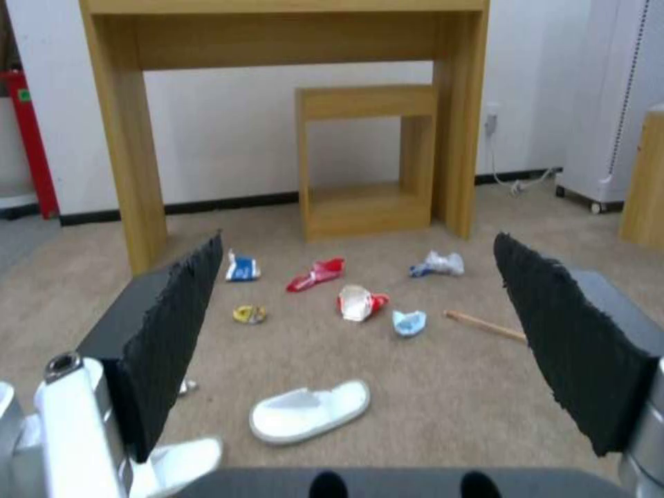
Prompt: What depth would a depth sensor at the camera report for the white slipper?
Response: 691 mm

